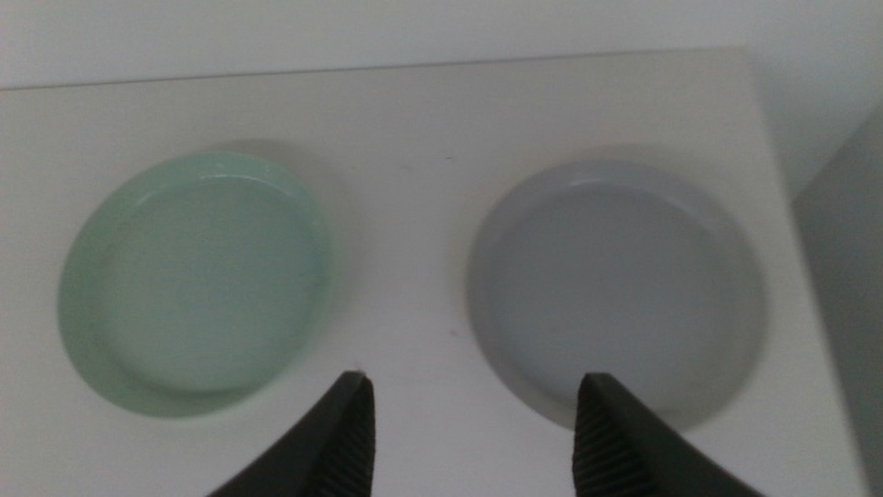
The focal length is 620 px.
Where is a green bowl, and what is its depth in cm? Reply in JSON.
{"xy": [193, 282], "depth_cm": 43.3}
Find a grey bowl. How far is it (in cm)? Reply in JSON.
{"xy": [614, 290], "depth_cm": 41.6}
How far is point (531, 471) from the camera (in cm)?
37.1
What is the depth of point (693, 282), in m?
0.41
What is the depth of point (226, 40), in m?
0.48
